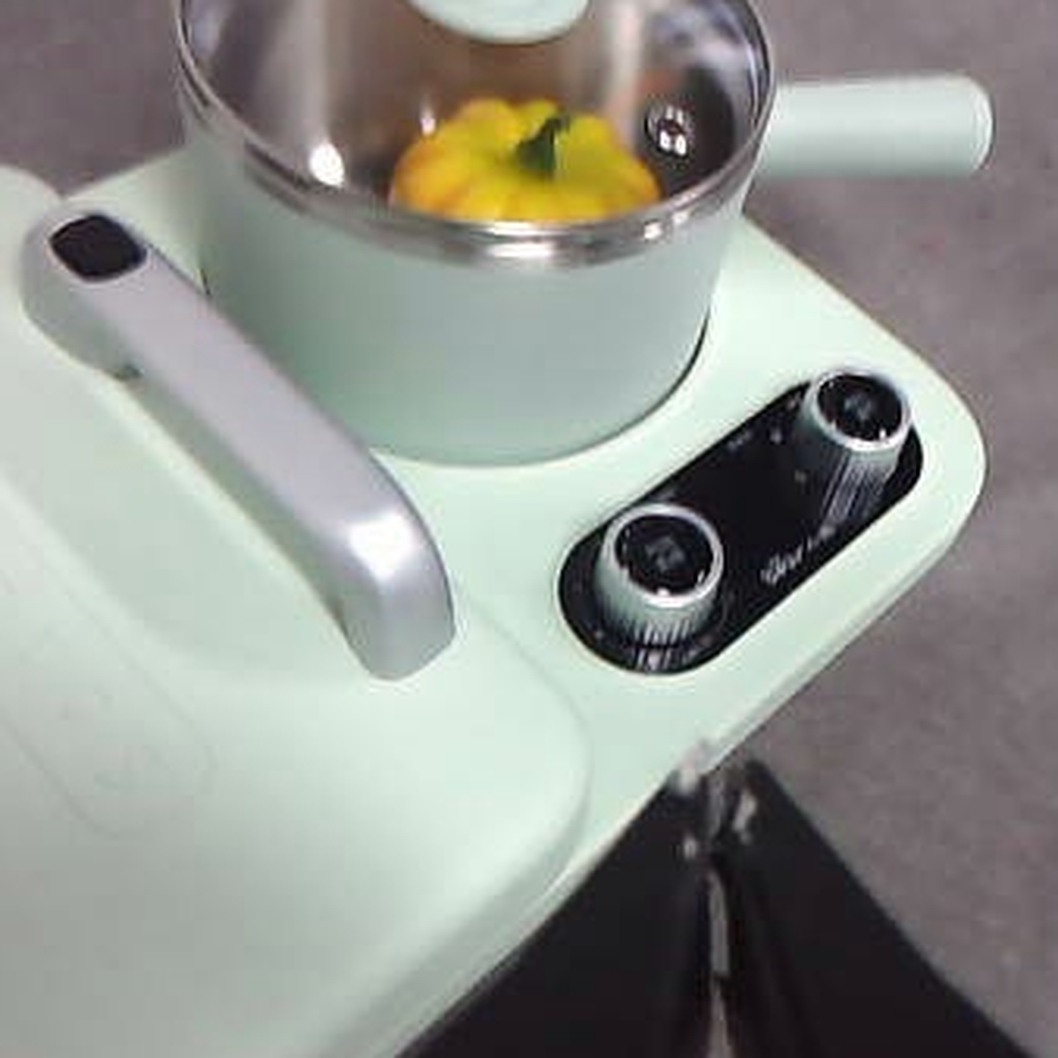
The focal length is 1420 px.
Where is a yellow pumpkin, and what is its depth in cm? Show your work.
Location: (530, 158)
Opposite edges: (403, 155), (641, 164)
Apparent span = sqrt((641 - 403)**2 + (164 - 155)**2) = 238 px
Physical span ~ 6.7 cm
Distance from the camera = focal length * physical span / apparent span = 1420 * 6.7 / 238 = 40.0 cm
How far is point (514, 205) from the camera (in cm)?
39.1
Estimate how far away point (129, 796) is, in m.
0.30
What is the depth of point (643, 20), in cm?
38.8
